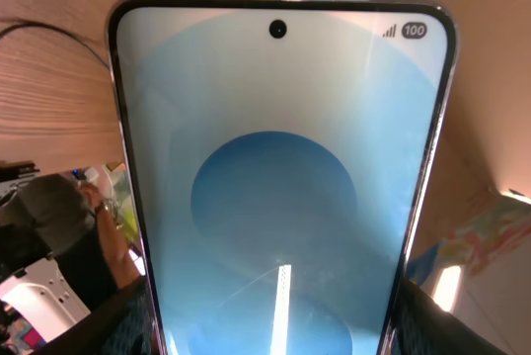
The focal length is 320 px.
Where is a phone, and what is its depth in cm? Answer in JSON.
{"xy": [281, 94], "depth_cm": 7.2}
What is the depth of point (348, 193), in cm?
8.0
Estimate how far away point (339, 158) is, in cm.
7.7
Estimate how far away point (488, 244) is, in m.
2.631
